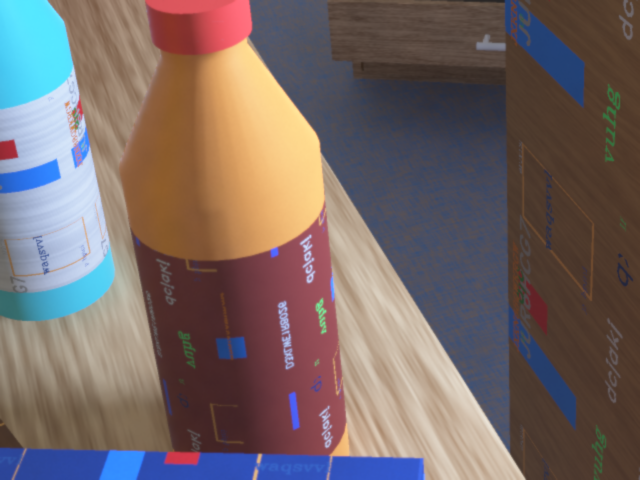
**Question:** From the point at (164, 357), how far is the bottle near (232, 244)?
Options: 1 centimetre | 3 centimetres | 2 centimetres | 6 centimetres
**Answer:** 6 centimetres

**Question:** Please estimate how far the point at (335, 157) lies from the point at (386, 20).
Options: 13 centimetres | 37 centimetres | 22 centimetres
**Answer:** 22 centimetres

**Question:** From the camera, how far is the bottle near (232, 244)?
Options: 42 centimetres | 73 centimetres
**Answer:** 42 centimetres

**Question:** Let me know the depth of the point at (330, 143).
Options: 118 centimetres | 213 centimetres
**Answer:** 213 centimetres

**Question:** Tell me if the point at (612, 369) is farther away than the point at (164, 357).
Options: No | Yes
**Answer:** Yes

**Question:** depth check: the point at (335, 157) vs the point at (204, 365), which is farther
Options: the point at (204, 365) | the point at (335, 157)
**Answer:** the point at (335, 157)

